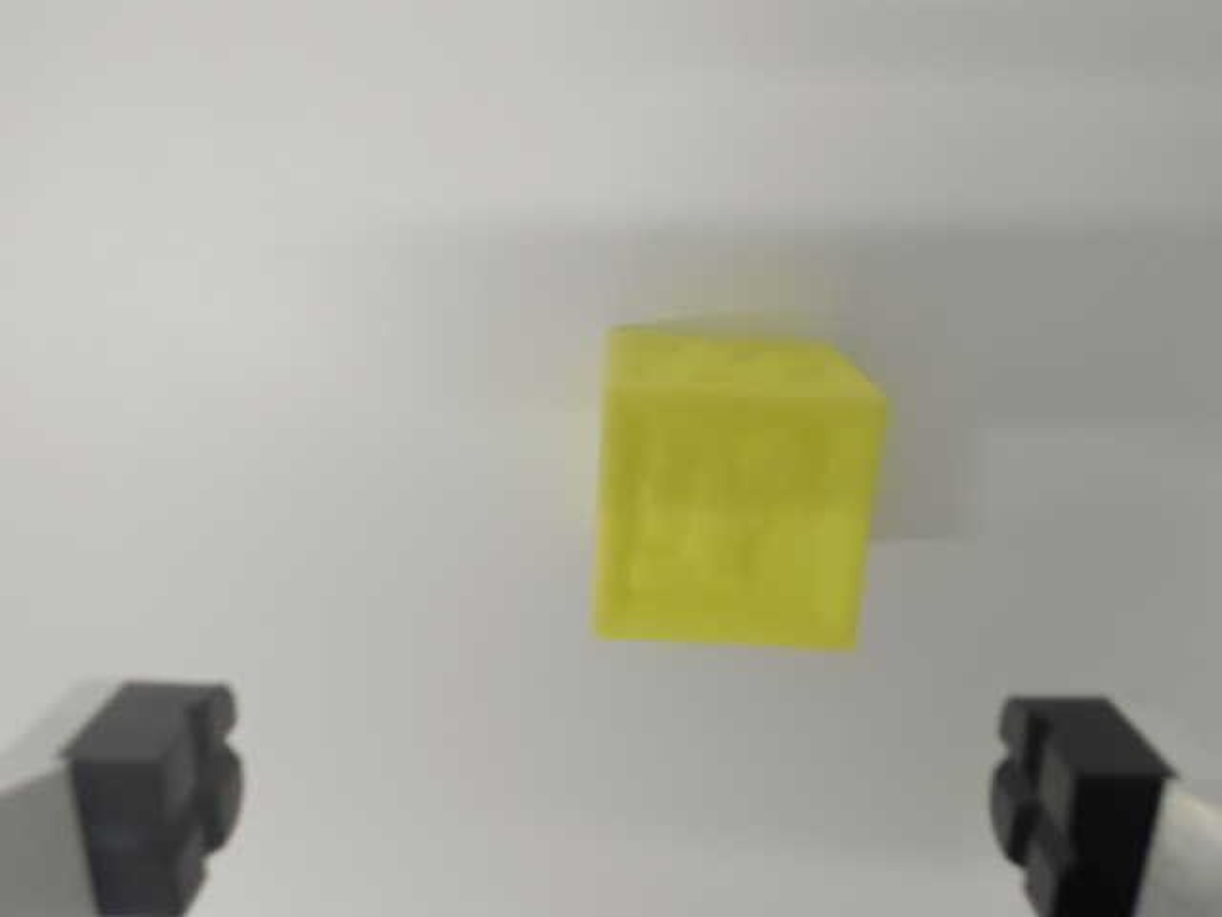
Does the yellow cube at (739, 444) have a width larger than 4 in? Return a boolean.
False
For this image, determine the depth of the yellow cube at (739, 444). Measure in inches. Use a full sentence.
Measured from the camera, the yellow cube at (739, 444) is 7.4 in away.
